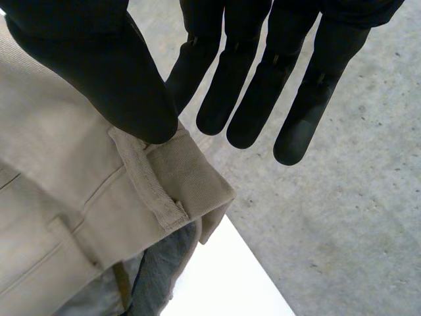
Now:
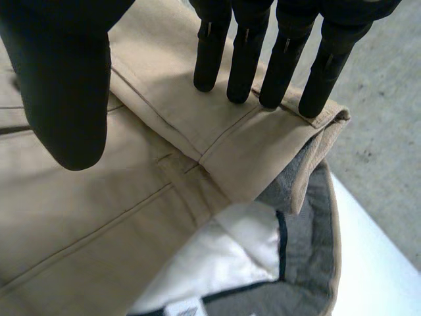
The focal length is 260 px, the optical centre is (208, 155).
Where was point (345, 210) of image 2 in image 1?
[223, 248]
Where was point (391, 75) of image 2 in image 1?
[264, 142]
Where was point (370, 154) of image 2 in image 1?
[251, 201]
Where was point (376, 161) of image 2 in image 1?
[255, 206]
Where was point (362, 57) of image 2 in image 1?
hidden
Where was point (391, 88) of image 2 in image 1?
[264, 152]
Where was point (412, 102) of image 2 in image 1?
[277, 164]
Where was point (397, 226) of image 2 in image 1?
[268, 257]
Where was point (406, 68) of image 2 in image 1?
[273, 139]
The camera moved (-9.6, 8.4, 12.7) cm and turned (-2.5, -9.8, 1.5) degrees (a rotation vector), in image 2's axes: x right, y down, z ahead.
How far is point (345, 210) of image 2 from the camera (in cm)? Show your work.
Match in image 1: (223, 248)
Lens distortion: small
Corrected for the turn = (223, 248) rotated by (2.5, 9.8, -1.5) degrees = (270, 237)
Shift in x = 270 - 345 = -75 px
Pixels from centre = 270 - 208 = 62 px
Depth = (focal length * move right - pixels from centre * move ahead) / shift = (260 * (-9.6) - 62 * 12.7) / (-75) = (-2496 - 787.4) / (-75) = -3283.4 / (-75) = 43.8 cm
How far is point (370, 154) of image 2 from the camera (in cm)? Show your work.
Match in image 1: (251, 201)
Lens distortion: small
Corrected for the turn = (251, 201) rotated by (2.5, 9.8, -1.5) degrees = (299, 189)
Shift in x = 299 - 370 = -71 px
Pixels from centre = 299 - 208 = 91 px
Depth = (focal length * move right - pixels from centre * move ahead) / shift = (260 * (-9.6) - 91 * 12.7) / (-71) = (-2496 - 1155.7) / (-71) = -3651.7 / (-71) = 51.4 cm
